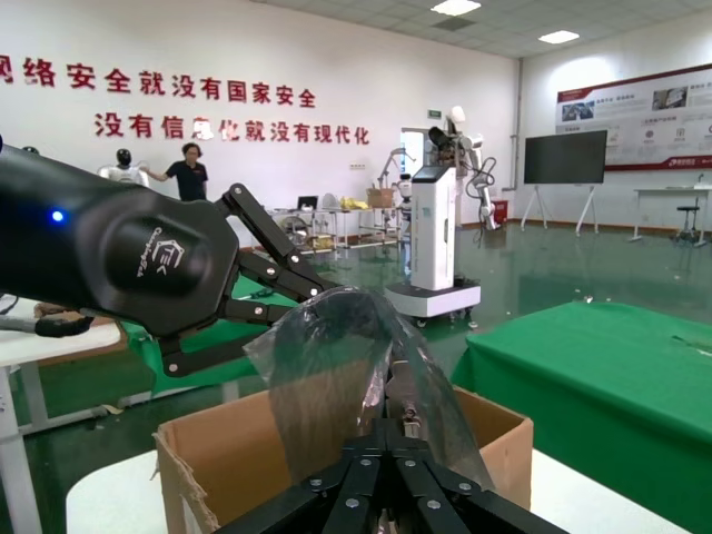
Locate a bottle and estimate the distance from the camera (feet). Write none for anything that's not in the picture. none
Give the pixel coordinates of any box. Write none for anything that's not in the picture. (239,456)
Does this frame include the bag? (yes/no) yes
